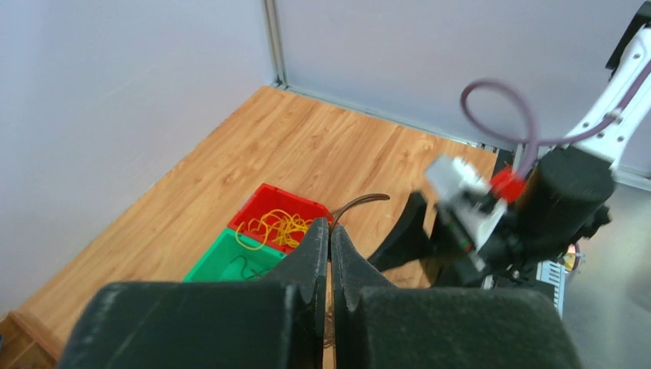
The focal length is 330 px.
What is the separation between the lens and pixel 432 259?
0.344 m

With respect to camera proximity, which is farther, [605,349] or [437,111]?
[437,111]

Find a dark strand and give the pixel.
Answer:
(367,200)

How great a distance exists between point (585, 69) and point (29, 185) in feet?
3.502

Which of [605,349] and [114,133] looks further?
[114,133]

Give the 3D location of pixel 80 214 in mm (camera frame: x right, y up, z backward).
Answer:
(-495, -52, -648)

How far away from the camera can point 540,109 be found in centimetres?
77.4

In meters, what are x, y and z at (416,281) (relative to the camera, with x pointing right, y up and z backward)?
(0.157, -0.173, -0.611)

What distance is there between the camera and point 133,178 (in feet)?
2.392

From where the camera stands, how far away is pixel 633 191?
72.6 centimetres

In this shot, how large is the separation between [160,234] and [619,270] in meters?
0.902

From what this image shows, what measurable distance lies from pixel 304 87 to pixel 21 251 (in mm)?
802

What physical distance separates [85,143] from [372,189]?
0.577 m

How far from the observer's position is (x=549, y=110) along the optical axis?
2.514 feet

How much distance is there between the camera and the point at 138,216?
2.381ft

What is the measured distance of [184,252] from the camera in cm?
66.4

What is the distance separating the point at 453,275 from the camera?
275 mm

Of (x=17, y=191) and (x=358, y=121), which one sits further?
(x=358, y=121)
